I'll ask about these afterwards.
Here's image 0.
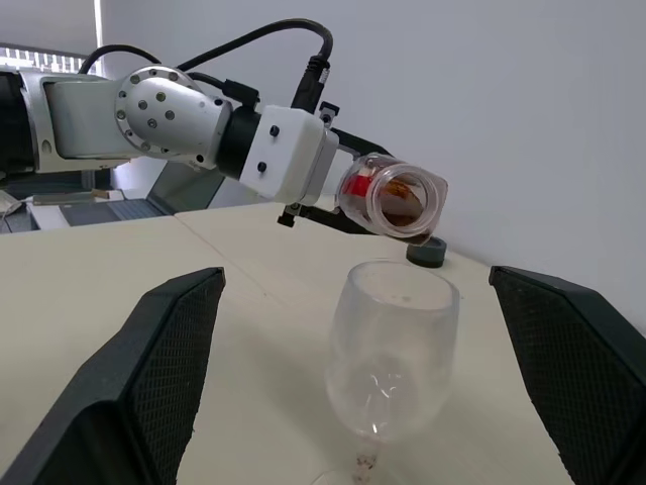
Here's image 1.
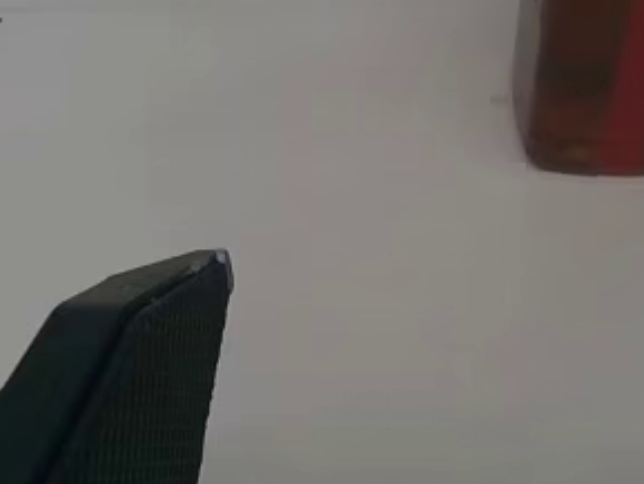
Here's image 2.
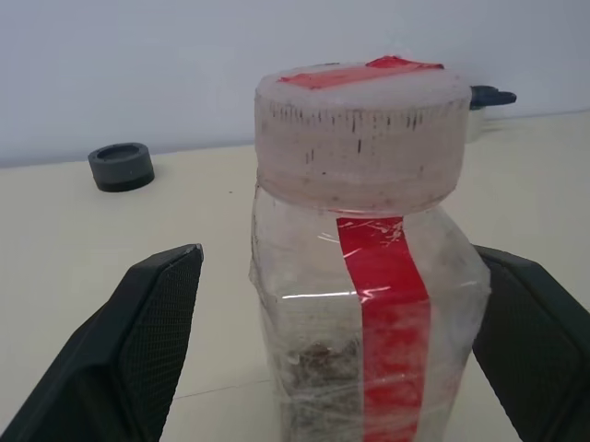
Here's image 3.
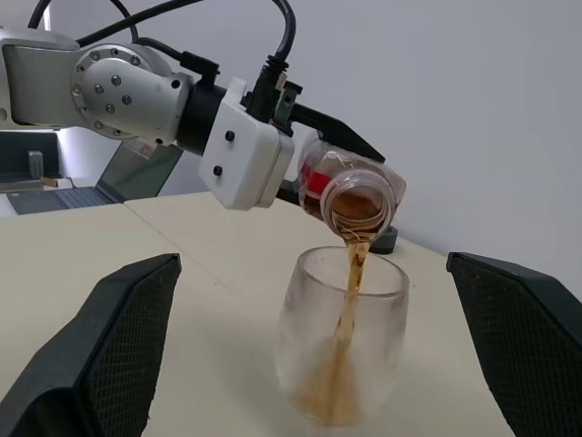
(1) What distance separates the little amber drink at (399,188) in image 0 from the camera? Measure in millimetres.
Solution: Approx. 217 millimeters
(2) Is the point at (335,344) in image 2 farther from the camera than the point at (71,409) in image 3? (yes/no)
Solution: Yes
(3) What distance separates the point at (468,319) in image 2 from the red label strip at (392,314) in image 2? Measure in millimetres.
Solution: Approx. 20 millimeters
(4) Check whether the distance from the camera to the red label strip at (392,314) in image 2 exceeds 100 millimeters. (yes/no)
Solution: No
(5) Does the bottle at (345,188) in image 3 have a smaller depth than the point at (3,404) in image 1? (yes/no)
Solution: No
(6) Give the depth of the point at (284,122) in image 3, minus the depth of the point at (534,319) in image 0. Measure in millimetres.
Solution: 160 millimeters
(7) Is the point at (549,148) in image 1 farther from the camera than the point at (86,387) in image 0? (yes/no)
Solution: Yes
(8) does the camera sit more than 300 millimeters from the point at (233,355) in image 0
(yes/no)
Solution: Yes
